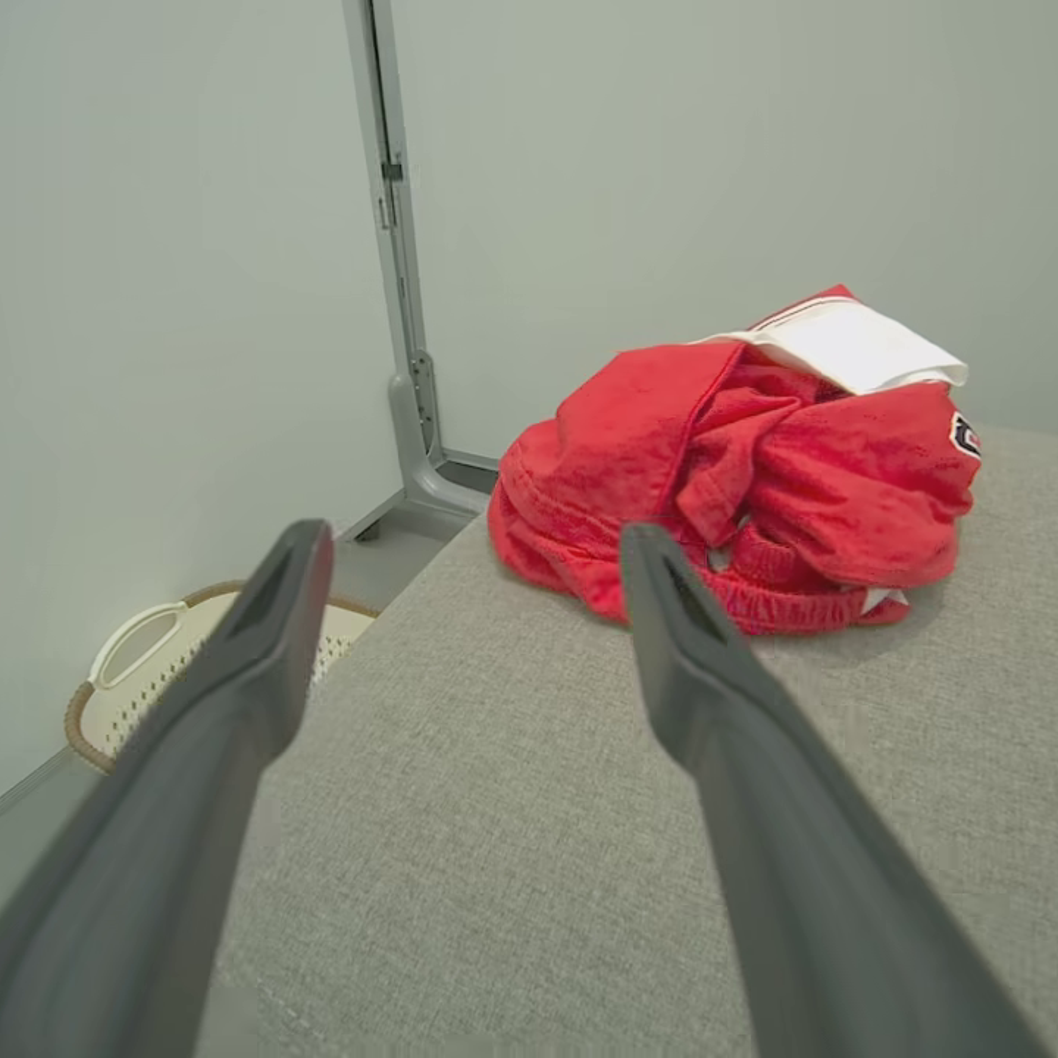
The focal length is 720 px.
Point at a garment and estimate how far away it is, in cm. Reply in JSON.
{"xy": [801, 479], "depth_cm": 28.3}
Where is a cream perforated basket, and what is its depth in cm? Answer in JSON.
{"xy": [122, 688], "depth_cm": 66.9}
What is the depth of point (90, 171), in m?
0.559
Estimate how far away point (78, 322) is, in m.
0.580
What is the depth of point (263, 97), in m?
0.673
